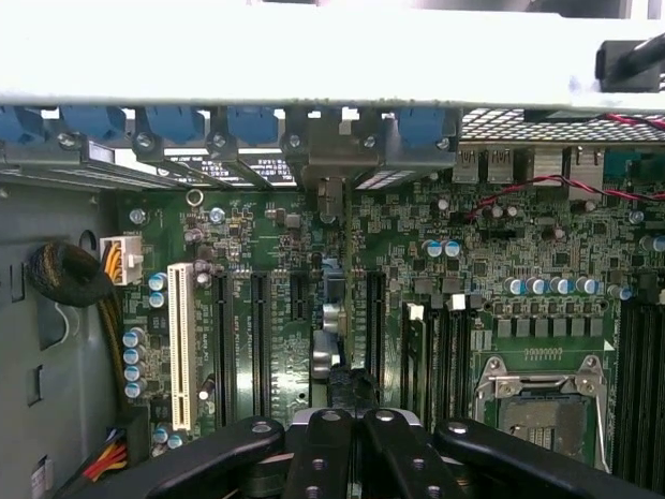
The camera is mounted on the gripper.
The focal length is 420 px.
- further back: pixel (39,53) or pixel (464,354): pixel (464,354)
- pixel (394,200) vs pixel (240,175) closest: pixel (240,175)
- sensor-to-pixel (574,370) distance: 9.3 inches
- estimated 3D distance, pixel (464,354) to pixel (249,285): 4.9 inches
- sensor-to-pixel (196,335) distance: 8.9 inches
